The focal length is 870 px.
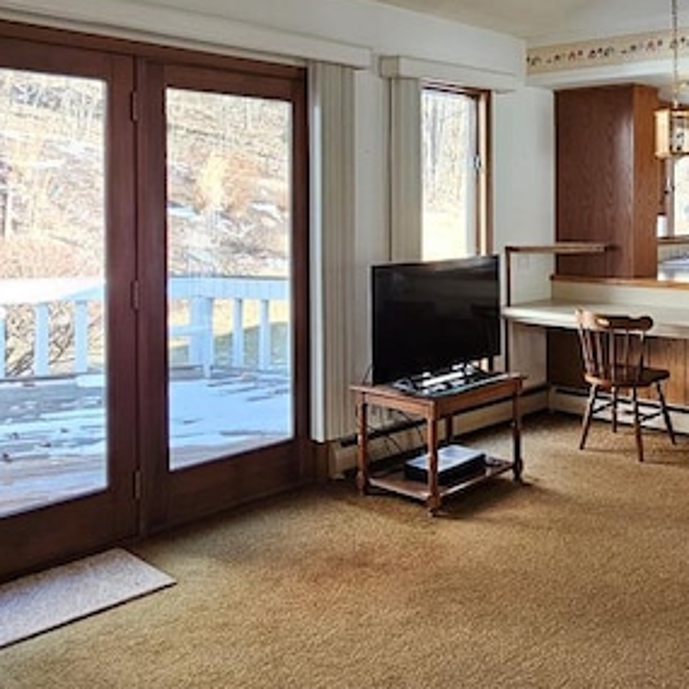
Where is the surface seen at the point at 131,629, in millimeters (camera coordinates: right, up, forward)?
(-661, -905, 3238)

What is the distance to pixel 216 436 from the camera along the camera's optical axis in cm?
427

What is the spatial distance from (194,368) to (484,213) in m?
2.09

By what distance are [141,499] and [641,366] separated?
2.66 metres

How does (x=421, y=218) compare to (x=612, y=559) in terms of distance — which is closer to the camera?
(x=612, y=559)

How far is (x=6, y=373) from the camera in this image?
3.58 meters

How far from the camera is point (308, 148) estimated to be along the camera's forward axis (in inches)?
169

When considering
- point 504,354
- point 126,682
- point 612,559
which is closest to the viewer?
point 126,682

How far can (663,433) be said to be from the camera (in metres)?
5.24

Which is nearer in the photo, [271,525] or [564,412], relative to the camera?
[271,525]

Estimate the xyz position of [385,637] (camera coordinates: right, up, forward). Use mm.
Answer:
(157, -927, 3036)

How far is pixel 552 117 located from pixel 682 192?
62.2 inches

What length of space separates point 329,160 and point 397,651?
7.56ft

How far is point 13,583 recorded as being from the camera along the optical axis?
144 inches

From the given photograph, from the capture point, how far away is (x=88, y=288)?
3726 millimetres

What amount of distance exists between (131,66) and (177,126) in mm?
324

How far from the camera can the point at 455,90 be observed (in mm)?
5074

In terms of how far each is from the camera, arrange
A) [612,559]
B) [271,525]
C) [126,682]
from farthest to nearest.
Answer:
[271,525] → [612,559] → [126,682]

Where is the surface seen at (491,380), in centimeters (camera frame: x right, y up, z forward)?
(76, -18, 449)

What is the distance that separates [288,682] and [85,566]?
1272 millimetres

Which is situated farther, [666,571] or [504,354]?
[504,354]

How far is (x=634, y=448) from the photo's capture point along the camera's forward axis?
4996 millimetres

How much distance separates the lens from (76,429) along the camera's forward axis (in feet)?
12.5
